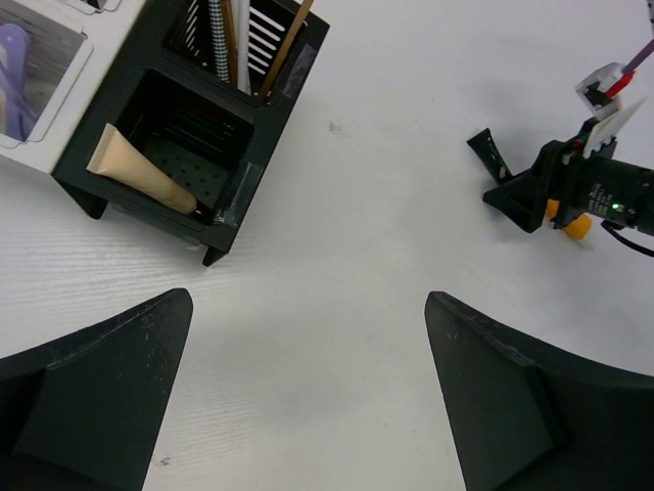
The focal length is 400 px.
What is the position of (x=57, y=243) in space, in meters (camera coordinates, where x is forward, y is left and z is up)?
(0.326, 0.219, 0.006)

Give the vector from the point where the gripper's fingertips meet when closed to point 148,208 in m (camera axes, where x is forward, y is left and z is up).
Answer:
(0.085, 0.097, 0.042)

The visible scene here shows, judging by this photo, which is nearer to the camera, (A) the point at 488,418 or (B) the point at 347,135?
(A) the point at 488,418

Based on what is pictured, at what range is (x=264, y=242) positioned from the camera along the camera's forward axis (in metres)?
0.389

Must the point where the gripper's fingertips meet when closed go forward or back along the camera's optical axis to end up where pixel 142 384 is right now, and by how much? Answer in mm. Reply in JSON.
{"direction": "back", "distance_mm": 39}

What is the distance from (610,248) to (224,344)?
55.0 centimetres

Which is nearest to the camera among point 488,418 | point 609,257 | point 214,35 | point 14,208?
point 488,418

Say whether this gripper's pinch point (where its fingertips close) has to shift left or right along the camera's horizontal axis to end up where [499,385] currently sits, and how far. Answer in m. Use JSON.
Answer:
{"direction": "right", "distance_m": 0.045}

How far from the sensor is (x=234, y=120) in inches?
10.54

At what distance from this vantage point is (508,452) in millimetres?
84

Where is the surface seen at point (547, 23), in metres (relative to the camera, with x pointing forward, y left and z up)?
(0.575, -0.327, 0.333)

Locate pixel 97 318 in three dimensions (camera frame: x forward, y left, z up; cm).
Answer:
(33.0, 18.8, -5.6)

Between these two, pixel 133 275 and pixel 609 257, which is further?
pixel 609 257

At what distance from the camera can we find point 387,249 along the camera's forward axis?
43.7 cm

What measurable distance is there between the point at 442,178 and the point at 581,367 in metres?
0.425

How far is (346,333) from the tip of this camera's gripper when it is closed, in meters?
0.270

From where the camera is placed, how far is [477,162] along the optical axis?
497mm

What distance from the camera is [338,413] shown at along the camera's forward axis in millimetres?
396

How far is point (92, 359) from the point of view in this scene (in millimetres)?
87

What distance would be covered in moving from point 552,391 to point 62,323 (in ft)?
1.176

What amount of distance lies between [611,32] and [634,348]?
49.0cm

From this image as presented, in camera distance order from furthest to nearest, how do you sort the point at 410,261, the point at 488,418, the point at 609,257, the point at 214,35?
the point at 609,257 → the point at 410,261 → the point at 214,35 → the point at 488,418

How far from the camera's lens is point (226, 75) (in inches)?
12.35

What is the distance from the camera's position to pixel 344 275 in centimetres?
41.6

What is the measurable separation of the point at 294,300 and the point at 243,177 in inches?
6.62
